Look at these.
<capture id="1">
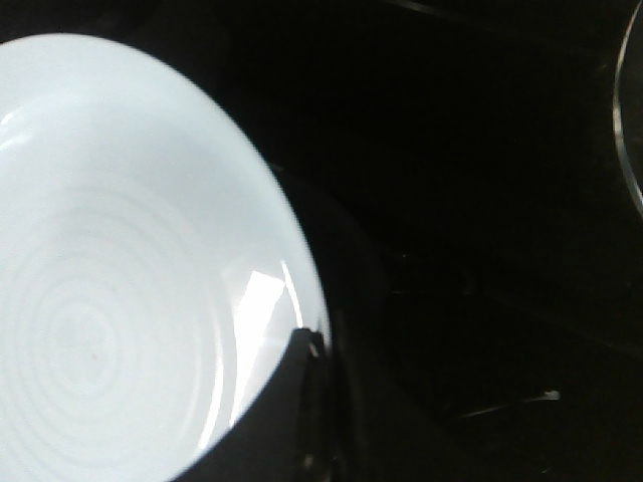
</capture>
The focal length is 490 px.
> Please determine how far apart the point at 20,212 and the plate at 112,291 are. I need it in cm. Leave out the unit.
3.9
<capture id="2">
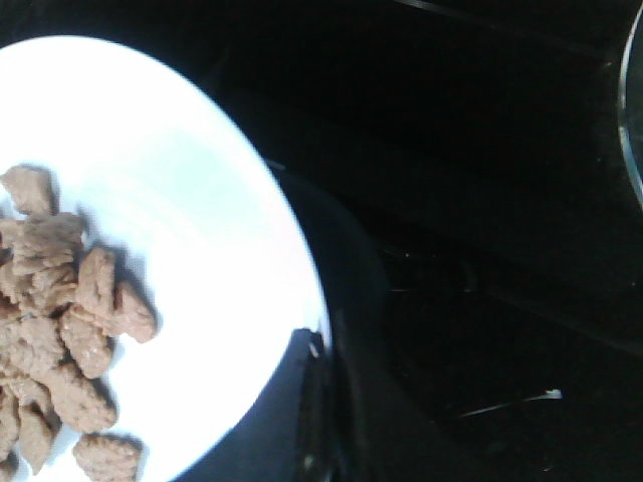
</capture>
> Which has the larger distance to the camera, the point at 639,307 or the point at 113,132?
point at 639,307
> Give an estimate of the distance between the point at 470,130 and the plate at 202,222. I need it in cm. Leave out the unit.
11.0
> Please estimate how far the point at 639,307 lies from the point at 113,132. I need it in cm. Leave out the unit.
18.6
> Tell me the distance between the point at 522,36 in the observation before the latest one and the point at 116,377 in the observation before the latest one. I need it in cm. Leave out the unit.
18.9
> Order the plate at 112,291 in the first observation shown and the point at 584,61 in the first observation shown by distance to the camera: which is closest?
plate at 112,291 in the first observation shown
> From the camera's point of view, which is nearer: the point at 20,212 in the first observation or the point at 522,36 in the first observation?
point at 20,212 in the first observation
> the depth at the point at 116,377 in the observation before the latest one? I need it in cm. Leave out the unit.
14.8
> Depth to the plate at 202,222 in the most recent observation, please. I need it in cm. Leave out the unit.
14.8
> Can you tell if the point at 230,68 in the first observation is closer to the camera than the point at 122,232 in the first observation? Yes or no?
no
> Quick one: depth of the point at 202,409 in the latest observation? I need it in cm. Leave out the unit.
15.4
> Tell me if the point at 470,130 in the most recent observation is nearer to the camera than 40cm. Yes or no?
yes
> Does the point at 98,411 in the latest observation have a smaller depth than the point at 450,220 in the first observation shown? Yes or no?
yes
